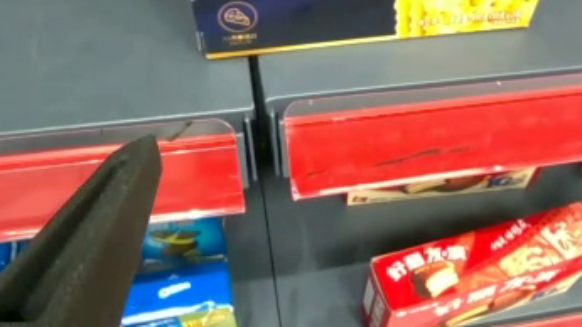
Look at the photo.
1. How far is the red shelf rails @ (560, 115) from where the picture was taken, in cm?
23.8 centimeters
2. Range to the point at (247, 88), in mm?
235 millimeters
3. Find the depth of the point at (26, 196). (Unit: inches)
9.1 inches
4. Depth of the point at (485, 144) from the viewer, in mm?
241 millimeters
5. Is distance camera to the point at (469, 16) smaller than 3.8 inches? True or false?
false
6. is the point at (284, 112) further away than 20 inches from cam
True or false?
false
